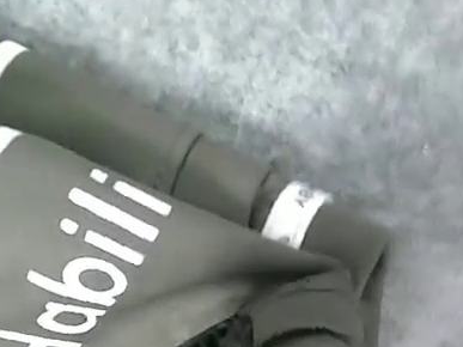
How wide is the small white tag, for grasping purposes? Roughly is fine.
0.01 meters
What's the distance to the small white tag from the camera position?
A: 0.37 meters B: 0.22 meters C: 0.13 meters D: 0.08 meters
C
